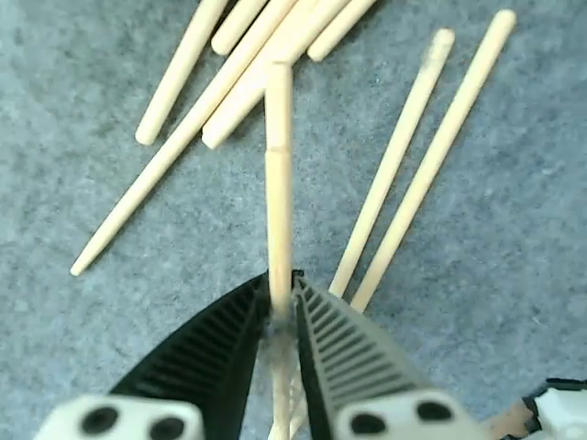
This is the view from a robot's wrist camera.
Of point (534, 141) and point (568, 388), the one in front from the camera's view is point (534, 141).
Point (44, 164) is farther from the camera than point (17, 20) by 21 millimetres.
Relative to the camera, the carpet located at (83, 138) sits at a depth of 131 millimetres.
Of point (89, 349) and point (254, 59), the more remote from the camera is point (89, 349).
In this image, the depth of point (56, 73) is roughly 121 millimetres.
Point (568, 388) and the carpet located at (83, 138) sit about 221 millimetres from each other.
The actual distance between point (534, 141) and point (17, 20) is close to 157 millimetres.
